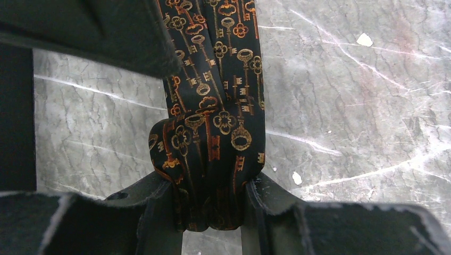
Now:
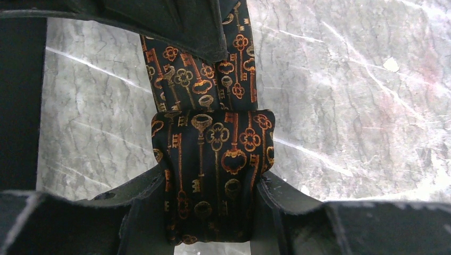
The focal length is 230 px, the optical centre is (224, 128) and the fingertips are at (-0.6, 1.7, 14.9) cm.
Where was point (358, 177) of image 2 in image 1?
[348, 156]
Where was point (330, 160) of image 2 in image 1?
[317, 142]
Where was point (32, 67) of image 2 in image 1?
[22, 95]
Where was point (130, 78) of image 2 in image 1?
[114, 92]
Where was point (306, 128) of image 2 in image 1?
[288, 114]
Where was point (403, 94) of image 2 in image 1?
[381, 67]
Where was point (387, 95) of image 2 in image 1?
[365, 70]
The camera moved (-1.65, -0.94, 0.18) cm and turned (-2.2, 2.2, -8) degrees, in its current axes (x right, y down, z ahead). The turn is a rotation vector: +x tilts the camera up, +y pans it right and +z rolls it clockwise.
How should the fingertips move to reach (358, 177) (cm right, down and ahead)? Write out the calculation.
In image 1: (348, 156)
Lens distortion: small
Corrected for the turn = (348, 156) rotated by (2.2, -2.2, 8) degrees = (332, 163)
Shift in x = 332 − 358 = -26 px
Pixels from centre = 332 − 224 = 108 px
Depth = (focal length × move right − pixels from centre × move ahead) ÷ shift = (230 × (-1.65) − 108 × 0.18) ÷ (-26) = (-379.5 − 19.44) ÷ (-26) = -398.94 ÷ (-26) = 15.3 cm
Right of the camera = (x − centre x) × depth ÷ focal length = (358 − 224) × 15.3 ÷ 230 = 8.9 cm
Down from the camera = (y − centre y) × depth ÷ focal length = (177 − 128) × 15.3 ÷ 230 = 3.3 cm
Offset = (right, down, depth) − fingertips = (8.9, 3.3, 15.3) − (-0.6, 1.7, 14.9) = (9.5, 1.6, 0.4) cm
Between the fingers? no
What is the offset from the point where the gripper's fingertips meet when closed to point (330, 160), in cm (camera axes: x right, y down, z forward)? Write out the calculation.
In image 1: (317, 142)
Lens distortion: small
Corrected for the turn = (317, 142) rotated by (2.2, -2.2, 8) degrees = (304, 145)
Shift in x = 304 − 330 = -26 px
Pixels from centre = 304 − 224 = 80 px
Depth = (focal length × move right − pixels from centre × move ahead) ÷ shift = (230 × (-1.65) − 80 × 0.18) ÷ (-26) = (-379.5 − 14.4) ÷ (-26) = -393.9 ÷ (-26) = 15.1 cm
Right of the camera = (x − centre x) × depth ÷ focal length = (330 − 224) × 15.1 ÷ 230 = 7.0 cm
Down from the camera = (y − centre y) × depth ÷ focal length = (160 − 128) × 15.1 ÷ 230 = 2.1 cm
Offset = (right, down, depth) − fingertips = (7.0, 2.1, 15.1) − (-0.6, 1.7, 14.9) = (7.6, 0.4, 0.2) cm
Between the fingers? no
